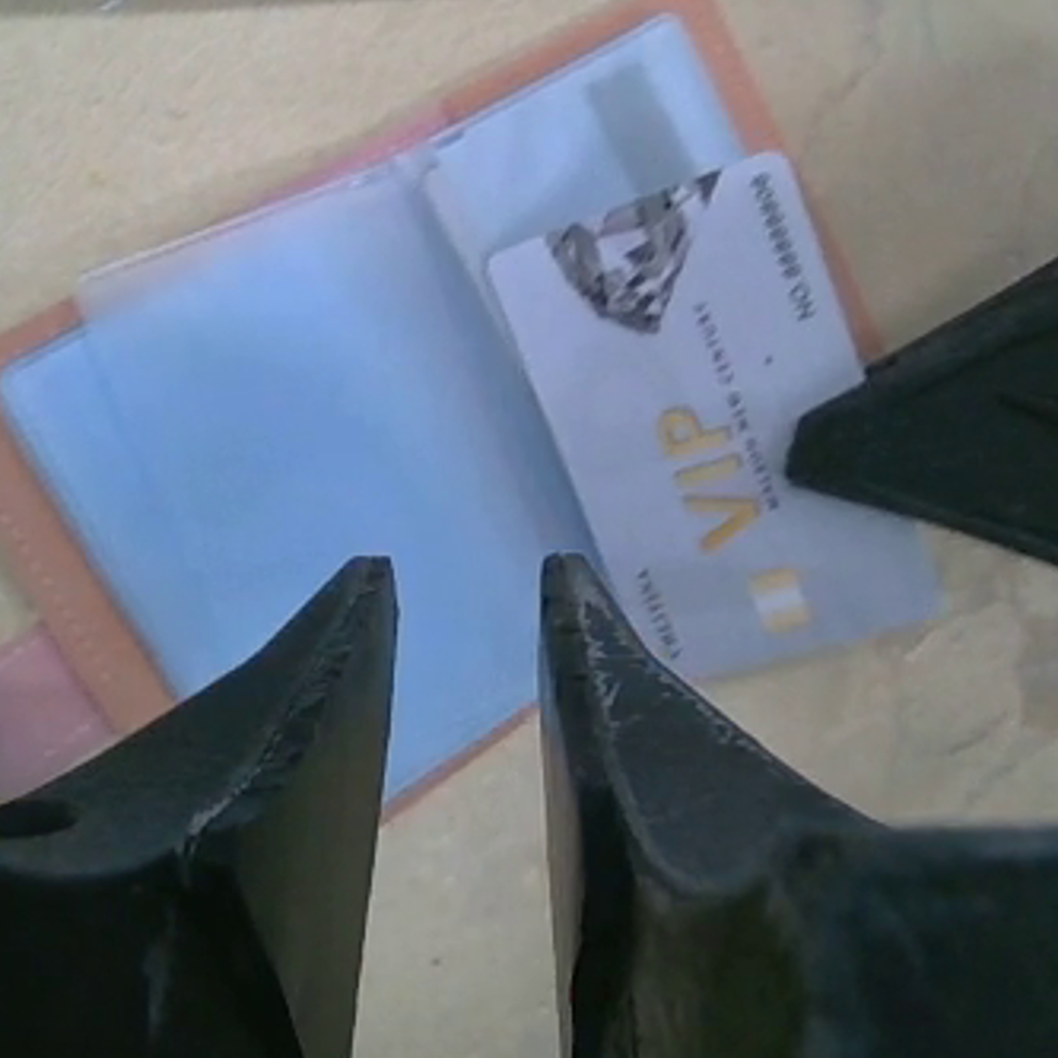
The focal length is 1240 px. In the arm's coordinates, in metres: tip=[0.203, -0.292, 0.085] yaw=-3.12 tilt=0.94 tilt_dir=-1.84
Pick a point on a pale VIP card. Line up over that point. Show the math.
Pale VIP card: at (678, 319)
Spot straight below the gripper: (332, 540)
Offset right in the image: about 0.056 m
Offset up in the image: about 0.039 m
Image right, in the arm's axes = (cos(yaw), sin(yaw)) = (cos(-3.12), sin(-3.12)) = (-1.000, -0.022)
Image up, in the arm's axes = (-sin(yaw), cos(yaw)) = (0.022, -1.000)
Move = offset right * image right + offset up * image up = 0.056 * (-1.000, -0.022) + 0.039 * (0.022, -1.000) = (-0.055, -0.040) m
Target = tip + move = (0.203, -0.292) + (-0.055, -0.040) = (0.148, -0.332) m
Distance to move = sqrt((-0.055)^2 + (-0.040)^2) = 0.068 m
Lined up to begin with (within 0.02 m)? 0.068 >= 0.02, so no
